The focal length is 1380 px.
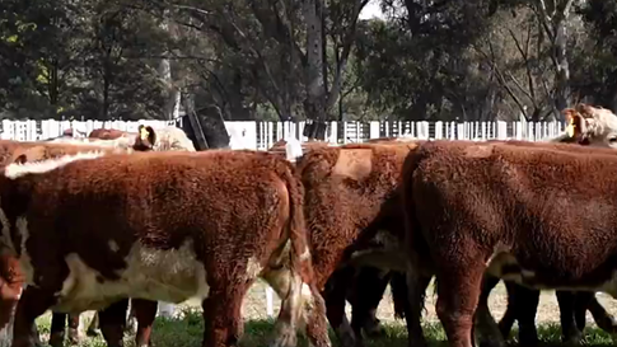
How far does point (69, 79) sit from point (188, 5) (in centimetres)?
1156

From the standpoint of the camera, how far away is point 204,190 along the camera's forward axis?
919 centimetres

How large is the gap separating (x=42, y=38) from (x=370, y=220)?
46.3 meters

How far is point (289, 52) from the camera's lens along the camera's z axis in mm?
48326

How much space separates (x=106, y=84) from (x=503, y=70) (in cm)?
1569

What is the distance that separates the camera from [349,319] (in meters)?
12.7

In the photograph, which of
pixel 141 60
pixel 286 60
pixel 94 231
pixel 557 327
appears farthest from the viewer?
pixel 141 60

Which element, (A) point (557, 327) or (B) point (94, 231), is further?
(A) point (557, 327)

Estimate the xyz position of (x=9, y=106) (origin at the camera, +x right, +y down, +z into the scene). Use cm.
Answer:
(-1213, -275, 5549)

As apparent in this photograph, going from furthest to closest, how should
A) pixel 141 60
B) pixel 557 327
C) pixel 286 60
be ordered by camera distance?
pixel 141 60, pixel 286 60, pixel 557 327

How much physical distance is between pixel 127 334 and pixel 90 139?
3701mm

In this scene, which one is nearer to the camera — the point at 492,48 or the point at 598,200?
the point at 598,200

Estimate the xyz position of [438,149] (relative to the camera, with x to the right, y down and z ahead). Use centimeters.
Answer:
(94, -17, 1007)

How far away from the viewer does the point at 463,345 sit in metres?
9.68

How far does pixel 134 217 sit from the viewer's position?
918 centimetres

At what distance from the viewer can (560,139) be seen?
13025 millimetres

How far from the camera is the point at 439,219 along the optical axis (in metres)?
9.83

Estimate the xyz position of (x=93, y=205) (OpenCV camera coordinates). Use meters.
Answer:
(-1.46, 0.21, 9.30)

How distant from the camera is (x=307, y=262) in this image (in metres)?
9.51

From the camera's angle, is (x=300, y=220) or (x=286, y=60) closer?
(x=300, y=220)

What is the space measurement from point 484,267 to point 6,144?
4536 mm

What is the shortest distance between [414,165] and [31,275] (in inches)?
114

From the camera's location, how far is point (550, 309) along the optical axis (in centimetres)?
1493
